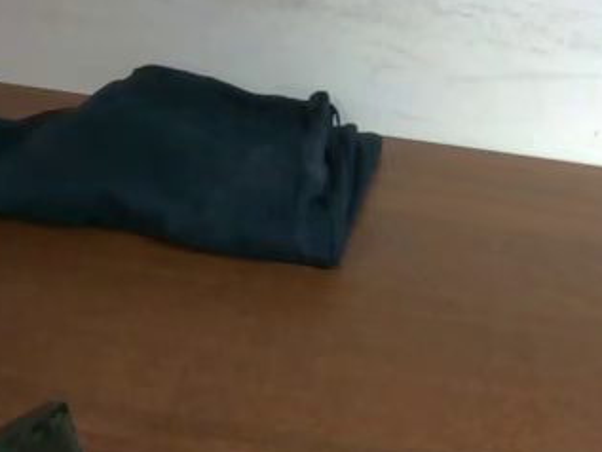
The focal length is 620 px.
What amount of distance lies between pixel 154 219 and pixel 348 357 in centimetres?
17.2

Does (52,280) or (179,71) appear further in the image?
(179,71)

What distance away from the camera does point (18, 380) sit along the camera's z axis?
1.121ft

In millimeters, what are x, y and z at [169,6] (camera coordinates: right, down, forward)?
(-125, -214, 616)

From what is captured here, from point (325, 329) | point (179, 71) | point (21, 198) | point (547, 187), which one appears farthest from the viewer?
point (179, 71)

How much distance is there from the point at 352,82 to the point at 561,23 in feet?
0.67

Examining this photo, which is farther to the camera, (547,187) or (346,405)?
(547,187)

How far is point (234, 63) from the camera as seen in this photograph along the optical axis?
2.062 ft

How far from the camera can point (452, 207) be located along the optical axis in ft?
1.66

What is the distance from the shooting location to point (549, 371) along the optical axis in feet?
1.14

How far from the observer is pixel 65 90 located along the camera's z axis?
0.69 metres

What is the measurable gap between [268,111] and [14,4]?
0.973 feet

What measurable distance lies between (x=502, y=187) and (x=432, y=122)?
10.7 cm

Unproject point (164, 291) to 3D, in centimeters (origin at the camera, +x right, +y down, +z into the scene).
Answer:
(-8.4, 4.1, 40.7)

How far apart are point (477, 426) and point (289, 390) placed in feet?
0.33

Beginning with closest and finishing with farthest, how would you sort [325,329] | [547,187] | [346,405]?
[346,405], [325,329], [547,187]

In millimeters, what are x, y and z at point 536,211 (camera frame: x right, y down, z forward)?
(202, -12, 507)

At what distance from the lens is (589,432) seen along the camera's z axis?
0.31m

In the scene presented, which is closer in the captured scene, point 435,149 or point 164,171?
point 164,171

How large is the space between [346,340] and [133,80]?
1.165 ft

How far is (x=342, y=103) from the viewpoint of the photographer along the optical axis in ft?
2.03

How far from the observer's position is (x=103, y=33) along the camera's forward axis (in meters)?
0.65

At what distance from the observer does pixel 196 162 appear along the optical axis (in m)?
0.48
